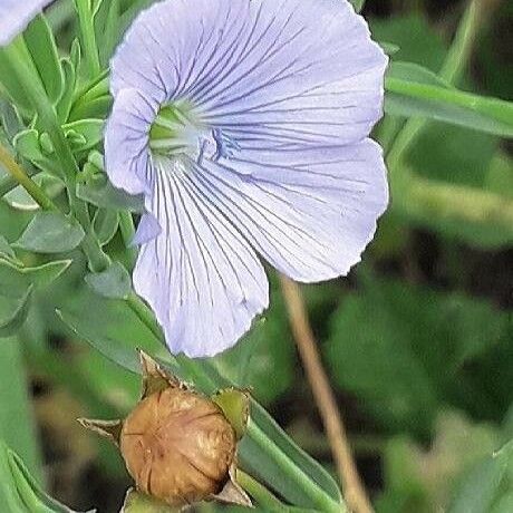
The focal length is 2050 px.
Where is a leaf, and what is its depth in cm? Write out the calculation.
Pixel: (407, 349)
Endpoints: (331, 371), (505, 320)
Size in the image = sqrt((505 - 331)**2 + (371 - 320)**2) = 181 px
Real size ~ 1.4 cm
Distance from the camera = focal length * real size / size in the image = 2050 * 1.4 / 181 = 15.9 cm
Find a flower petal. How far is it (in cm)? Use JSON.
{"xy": [196, 268], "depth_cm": 10.2}
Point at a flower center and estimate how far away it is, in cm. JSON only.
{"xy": [187, 135], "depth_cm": 10.2}
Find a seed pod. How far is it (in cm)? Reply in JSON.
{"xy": [181, 441], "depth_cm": 9.8}
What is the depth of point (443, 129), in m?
0.164
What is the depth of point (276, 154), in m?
0.107
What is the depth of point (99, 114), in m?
0.103
